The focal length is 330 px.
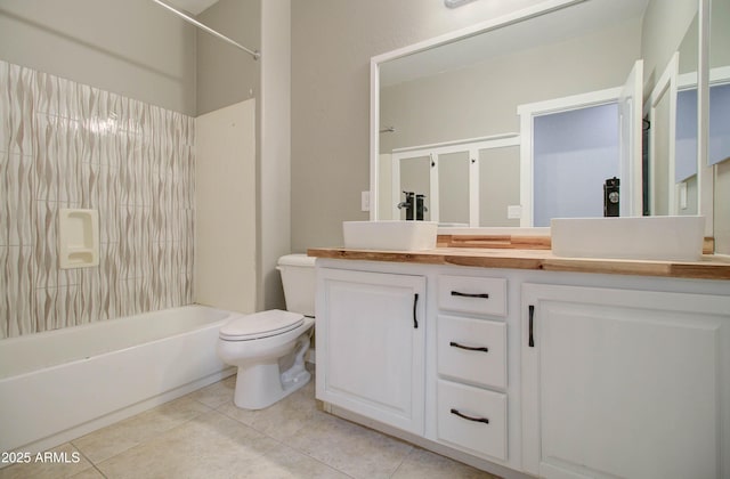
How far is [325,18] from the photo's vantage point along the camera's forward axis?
7.02ft

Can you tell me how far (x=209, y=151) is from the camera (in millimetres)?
2514

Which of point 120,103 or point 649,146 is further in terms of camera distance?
point 120,103

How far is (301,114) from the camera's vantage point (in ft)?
7.48

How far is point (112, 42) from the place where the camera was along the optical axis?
213 cm

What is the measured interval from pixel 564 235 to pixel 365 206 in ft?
3.71

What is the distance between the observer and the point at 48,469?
1.24m

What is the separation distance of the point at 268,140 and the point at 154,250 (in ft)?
3.78

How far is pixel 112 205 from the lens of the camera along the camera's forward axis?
212cm

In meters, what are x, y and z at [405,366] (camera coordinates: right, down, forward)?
(0.16, 0.50, 1.27)

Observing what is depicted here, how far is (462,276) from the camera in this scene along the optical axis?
1154mm

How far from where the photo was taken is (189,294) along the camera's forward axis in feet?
8.45

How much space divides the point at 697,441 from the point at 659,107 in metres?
1.13

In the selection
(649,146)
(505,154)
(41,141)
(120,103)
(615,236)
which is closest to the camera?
(615,236)

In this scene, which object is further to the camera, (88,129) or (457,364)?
(88,129)

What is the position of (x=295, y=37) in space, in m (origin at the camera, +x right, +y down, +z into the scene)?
(-0.49, -1.43, 2.30)

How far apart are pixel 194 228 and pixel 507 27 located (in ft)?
8.07

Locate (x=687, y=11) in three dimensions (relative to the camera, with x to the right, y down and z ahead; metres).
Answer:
(1.17, -0.82, 1.18)

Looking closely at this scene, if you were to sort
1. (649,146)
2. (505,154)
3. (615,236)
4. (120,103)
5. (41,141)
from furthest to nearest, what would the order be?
(120,103) > (41,141) > (505,154) > (649,146) > (615,236)

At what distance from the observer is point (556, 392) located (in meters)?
1.00

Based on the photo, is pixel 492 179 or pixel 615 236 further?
pixel 492 179

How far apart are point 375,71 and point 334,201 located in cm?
82

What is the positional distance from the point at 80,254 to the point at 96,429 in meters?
1.05
